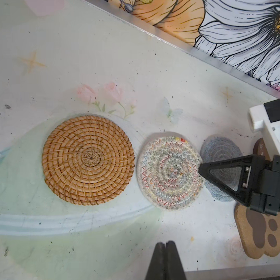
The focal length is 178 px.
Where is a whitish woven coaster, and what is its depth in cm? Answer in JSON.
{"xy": [169, 172], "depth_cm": 26.4}
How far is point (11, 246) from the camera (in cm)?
17.8
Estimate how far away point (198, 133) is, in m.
0.312
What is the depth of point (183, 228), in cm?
26.1
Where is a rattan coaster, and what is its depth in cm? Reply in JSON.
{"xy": [88, 160], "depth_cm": 22.1}
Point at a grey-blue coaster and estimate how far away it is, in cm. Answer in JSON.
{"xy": [219, 148], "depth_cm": 32.2}
